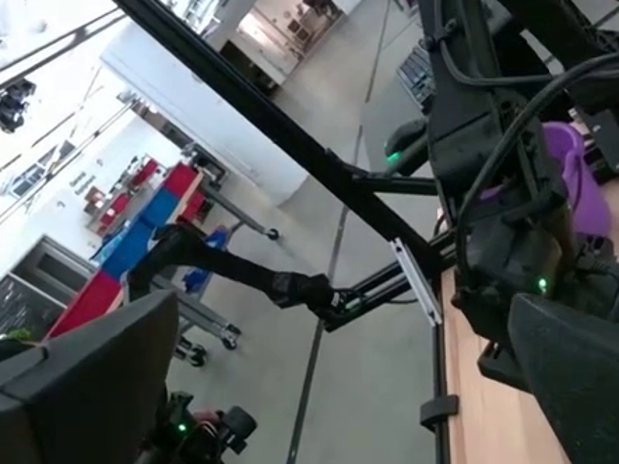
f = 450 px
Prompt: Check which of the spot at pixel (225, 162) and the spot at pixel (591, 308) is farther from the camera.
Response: It's the spot at pixel (225, 162).

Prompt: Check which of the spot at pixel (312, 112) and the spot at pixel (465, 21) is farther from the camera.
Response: It's the spot at pixel (312, 112).

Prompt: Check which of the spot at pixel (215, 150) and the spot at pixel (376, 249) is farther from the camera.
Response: It's the spot at pixel (215, 150).

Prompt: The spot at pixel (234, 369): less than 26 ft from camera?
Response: yes

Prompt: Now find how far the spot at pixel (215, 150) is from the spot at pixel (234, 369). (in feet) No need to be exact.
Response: Just about 7 ft.

